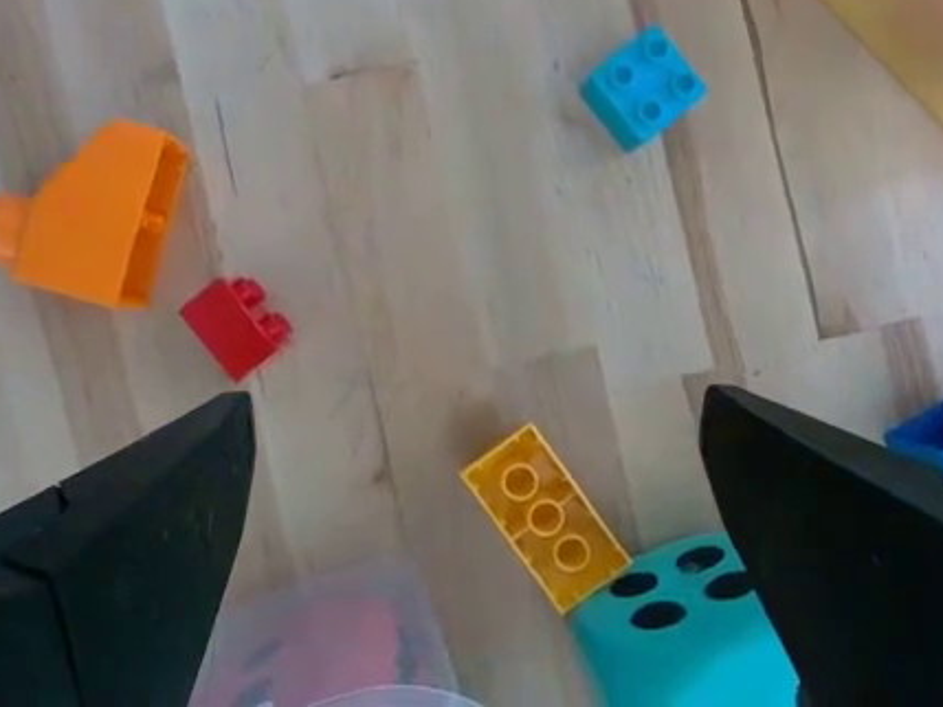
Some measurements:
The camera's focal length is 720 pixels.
The side of the image the yellow block at column 546, row 508 must move toward to reach the orange block at column 104, row 214 is the left.
In this shot, the vertical image direction of the teal die with respect to the yellow block at column 546, row 508 is down.
Horizontally in the image, the teal die is, relative to the orange block at column 104, row 214, to the right.
Toward the blue block at column 645, row 86, the teal die must move in the image in this vertical direction: up.
